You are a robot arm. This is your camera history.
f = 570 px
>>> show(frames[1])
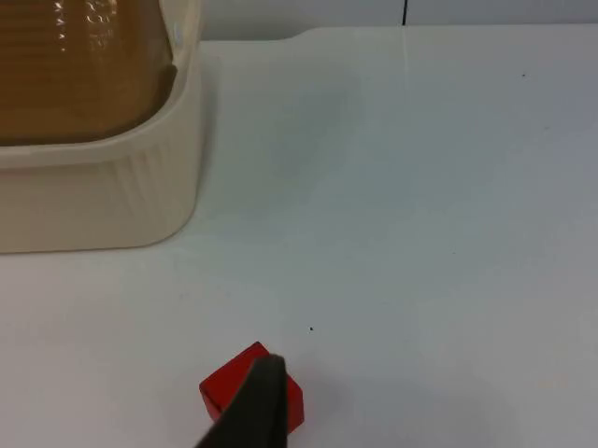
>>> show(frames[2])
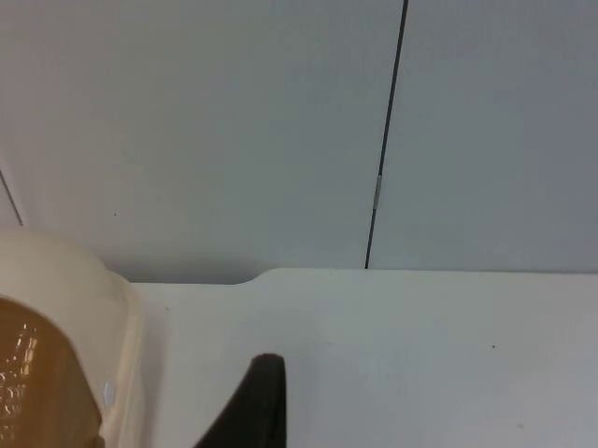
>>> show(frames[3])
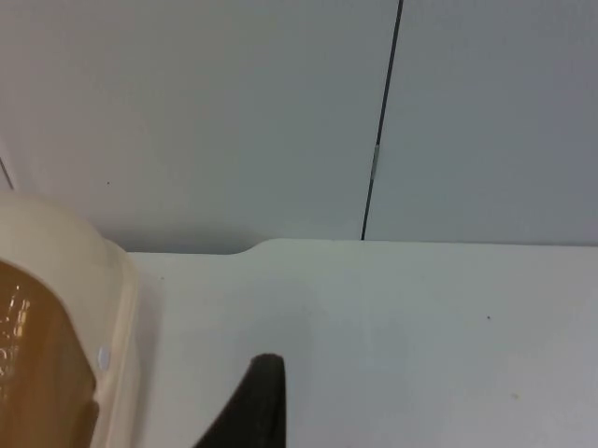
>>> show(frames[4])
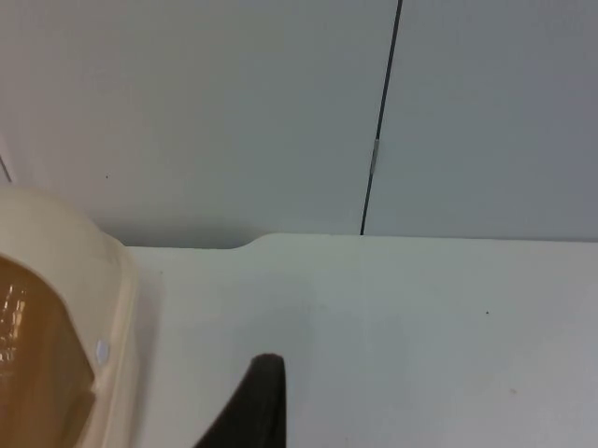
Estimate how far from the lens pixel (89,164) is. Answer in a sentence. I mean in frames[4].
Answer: The camera is 0.623 m from pixel (89,164).
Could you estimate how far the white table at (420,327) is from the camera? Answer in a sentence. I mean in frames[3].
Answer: It's roughly 0.612 m from the lens.
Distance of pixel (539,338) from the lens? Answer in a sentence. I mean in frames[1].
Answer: I'd say 0.436 m.
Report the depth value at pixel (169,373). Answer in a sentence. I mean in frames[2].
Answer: I'd say 0.591 m.
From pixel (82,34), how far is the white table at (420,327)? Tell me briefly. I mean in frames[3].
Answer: Roughly 0.436 m.
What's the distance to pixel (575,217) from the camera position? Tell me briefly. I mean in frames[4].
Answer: 0.675 m or so.
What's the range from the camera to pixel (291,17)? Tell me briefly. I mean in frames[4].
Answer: 0.490 m.
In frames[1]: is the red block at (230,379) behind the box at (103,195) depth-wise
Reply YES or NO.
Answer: NO
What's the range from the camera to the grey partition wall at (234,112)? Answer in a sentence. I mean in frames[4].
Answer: The depth is 0.567 m.
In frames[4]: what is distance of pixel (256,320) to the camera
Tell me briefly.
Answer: Maybe 0.607 m.
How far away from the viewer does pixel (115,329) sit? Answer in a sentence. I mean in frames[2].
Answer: It's roughly 0.435 m from the lens.
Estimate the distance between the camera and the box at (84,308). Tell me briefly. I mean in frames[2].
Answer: Somewhere near 0.393 m.
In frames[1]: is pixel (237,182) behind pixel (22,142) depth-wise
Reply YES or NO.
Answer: YES
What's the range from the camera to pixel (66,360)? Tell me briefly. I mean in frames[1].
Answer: Looks like 0.439 m.
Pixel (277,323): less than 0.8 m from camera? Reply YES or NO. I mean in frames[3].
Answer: YES
